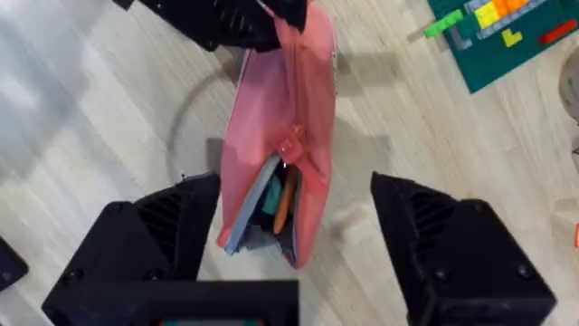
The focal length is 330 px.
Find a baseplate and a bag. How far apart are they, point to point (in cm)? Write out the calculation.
Baseplate: pixel (487, 60), depth ≈ 33.1 cm
Bag: pixel (276, 158), depth ≈ 25.0 cm
Gap in the image plane ≈ 22.9 cm
Depth gap = 33.1 − 25.0 = 8.1 cm
Straight-line distance = √(gap in the image plane² + depth gap²) = √(22.9² + 8.1²) = 24.3 cm
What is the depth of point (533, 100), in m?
0.347
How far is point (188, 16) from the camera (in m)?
0.195
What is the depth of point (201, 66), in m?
0.316
